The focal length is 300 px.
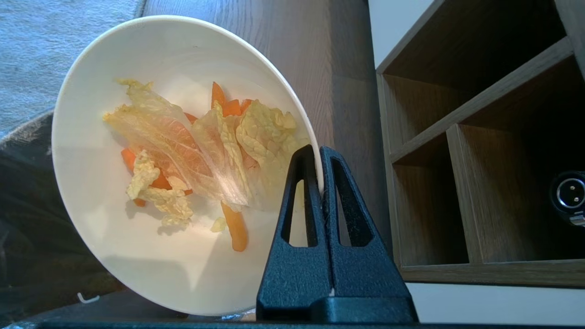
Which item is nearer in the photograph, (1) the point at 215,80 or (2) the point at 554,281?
(1) the point at 215,80

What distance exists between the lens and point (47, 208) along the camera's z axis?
0.233 m

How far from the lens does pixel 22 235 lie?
22.0 cm

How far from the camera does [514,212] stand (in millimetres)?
345

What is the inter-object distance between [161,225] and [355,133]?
57.6 centimetres

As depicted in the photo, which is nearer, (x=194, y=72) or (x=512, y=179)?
(x=194, y=72)

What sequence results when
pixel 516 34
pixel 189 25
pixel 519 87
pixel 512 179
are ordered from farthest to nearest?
pixel 516 34, pixel 512 179, pixel 519 87, pixel 189 25

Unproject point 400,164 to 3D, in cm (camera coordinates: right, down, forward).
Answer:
(17.9, -0.4, 50.0)

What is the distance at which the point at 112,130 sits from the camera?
0.144 metres

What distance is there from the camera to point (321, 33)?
77.8cm

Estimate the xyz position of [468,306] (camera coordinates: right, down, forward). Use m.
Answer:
(0.192, 0.155, 0.322)

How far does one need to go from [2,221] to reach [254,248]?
193mm

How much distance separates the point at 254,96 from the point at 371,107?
0.633 meters

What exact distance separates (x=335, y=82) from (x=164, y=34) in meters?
0.651

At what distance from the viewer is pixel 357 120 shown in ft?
2.293

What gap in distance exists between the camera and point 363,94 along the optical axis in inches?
29.07

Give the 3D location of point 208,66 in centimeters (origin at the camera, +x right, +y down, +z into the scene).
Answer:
(-4.0, -4.6, 13.4)

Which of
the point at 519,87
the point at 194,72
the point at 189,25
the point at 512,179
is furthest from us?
the point at 512,179

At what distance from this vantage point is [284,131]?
133mm

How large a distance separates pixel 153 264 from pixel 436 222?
17.78 inches

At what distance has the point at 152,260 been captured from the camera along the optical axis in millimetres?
144

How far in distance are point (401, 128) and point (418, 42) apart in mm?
147

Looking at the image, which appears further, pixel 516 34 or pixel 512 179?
pixel 516 34
